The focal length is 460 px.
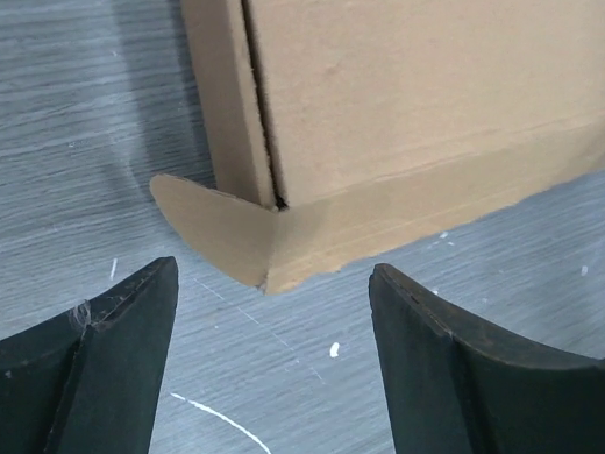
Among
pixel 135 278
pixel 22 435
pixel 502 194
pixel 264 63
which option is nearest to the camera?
pixel 22 435

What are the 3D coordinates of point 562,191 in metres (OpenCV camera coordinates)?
(0.191, -0.026, 0.343)

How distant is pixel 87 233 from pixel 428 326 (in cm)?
15.8

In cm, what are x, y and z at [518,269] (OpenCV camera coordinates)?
(15.6, 3.1, 33.9)

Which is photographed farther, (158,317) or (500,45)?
(500,45)

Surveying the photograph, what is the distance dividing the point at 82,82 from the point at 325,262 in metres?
0.130

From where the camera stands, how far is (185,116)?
8.03 inches

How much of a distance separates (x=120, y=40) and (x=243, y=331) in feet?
0.501

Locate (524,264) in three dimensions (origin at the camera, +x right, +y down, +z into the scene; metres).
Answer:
(0.161, 0.027, 0.341)

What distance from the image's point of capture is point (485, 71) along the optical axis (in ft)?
0.632

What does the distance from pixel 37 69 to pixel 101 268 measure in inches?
3.45

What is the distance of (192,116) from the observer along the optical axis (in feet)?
0.674

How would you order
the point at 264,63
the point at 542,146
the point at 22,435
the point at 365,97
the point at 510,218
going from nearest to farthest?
1. the point at 22,435
2. the point at 264,63
3. the point at 365,97
4. the point at 542,146
5. the point at 510,218

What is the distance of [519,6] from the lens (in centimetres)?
19.5

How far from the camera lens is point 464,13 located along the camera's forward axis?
0.183m

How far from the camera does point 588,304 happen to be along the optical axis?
392 millimetres

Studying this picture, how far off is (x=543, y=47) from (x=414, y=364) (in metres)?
0.172

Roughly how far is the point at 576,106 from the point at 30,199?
0.252 metres

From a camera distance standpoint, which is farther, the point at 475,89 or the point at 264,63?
the point at 475,89

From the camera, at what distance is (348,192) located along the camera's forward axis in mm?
173

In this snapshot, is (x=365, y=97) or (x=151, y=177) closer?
(x=365, y=97)

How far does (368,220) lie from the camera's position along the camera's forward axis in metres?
0.199

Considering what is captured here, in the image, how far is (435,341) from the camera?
90 mm
